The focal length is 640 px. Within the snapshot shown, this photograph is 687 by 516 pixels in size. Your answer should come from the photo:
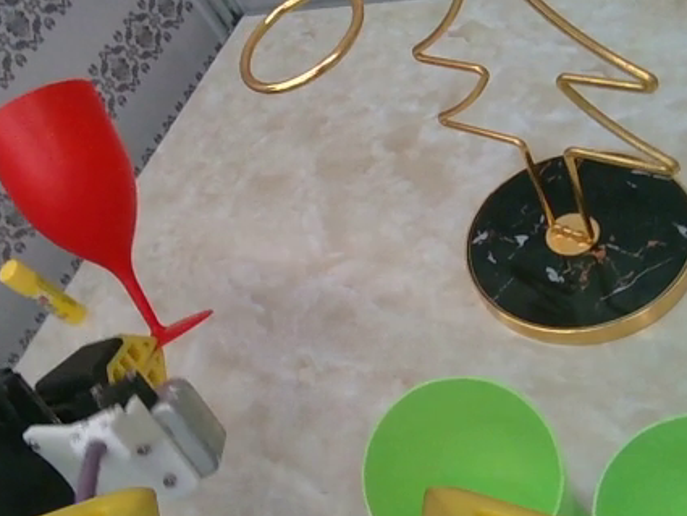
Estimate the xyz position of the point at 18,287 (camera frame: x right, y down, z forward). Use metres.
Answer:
(-0.333, 0.030, 0.623)

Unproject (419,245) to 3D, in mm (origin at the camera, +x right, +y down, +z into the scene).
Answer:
(63, -11, 547)

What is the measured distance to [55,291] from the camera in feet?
2.162

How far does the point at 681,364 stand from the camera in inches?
16.16

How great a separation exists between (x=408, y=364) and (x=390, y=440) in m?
0.202

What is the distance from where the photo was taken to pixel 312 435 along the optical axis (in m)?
0.489

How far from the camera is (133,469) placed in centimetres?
26.4

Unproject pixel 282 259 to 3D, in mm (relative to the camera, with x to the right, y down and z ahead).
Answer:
(-60, 2, 608)

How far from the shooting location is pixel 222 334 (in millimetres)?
588

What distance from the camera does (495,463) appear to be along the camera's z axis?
11.86 inches

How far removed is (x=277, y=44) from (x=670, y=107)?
0.480 m

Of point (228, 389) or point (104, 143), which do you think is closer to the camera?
point (104, 143)

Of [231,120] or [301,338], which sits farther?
[231,120]

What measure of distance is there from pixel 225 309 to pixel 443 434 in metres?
0.349

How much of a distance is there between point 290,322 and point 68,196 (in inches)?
9.73

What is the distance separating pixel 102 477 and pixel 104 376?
2.40 inches

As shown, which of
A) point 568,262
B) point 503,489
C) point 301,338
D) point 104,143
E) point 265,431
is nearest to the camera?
point 503,489

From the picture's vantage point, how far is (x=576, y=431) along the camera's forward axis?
0.414 m

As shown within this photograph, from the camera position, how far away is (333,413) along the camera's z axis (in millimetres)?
494

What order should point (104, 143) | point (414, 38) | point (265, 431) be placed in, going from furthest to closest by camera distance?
1. point (414, 38)
2. point (265, 431)
3. point (104, 143)

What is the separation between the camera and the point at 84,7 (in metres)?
0.778

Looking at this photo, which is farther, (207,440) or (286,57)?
(286,57)

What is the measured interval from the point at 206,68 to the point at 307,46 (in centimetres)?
23.4
